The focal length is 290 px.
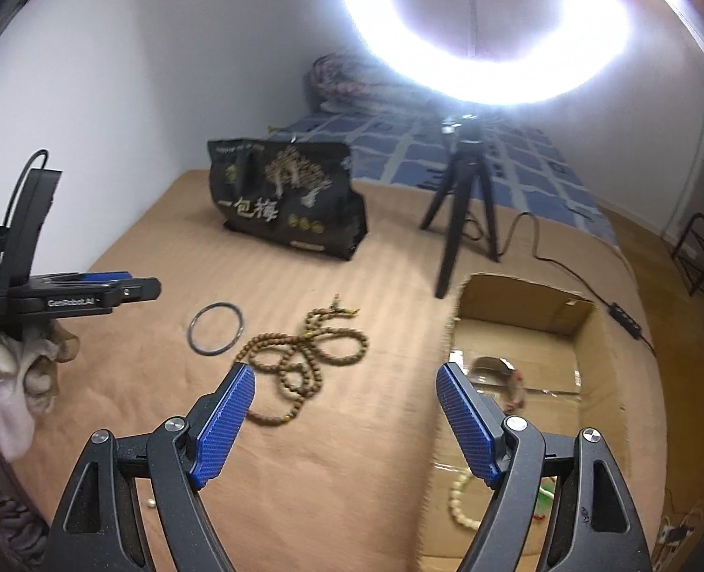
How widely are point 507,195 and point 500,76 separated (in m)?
0.39

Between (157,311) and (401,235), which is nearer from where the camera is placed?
(157,311)

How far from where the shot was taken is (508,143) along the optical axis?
2.562 feet

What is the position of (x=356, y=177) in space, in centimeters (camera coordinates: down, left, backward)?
(-21.9, -1.1, -55.2)

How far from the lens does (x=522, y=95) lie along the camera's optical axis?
18.1 cm

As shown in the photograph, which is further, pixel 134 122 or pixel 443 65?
pixel 134 122

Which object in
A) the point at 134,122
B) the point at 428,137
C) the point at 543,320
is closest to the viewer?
the point at 543,320

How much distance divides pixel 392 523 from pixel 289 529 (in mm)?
82

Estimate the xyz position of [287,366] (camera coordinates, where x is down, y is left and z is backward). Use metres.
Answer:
(0.078, 0.063, -0.265)

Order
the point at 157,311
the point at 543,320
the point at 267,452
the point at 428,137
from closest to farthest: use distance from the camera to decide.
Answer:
the point at 267,452 → the point at 543,320 → the point at 157,311 → the point at 428,137

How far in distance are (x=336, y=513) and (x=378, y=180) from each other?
54.0 centimetres

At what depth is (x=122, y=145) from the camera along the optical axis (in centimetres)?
38.8

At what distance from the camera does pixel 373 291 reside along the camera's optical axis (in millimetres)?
333

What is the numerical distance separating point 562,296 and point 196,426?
1.040ft

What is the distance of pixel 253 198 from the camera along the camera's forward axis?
0.37 m

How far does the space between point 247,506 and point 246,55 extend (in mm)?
977

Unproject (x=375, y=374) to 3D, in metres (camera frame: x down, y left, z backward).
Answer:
(0.083, -0.023, -0.260)

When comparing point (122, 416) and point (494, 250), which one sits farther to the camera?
point (494, 250)

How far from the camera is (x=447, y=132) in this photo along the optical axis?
258mm

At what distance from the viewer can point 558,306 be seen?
24.8 centimetres

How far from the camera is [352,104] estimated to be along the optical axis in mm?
923

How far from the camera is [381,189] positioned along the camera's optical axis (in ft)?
1.62

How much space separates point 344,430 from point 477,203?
0.43m
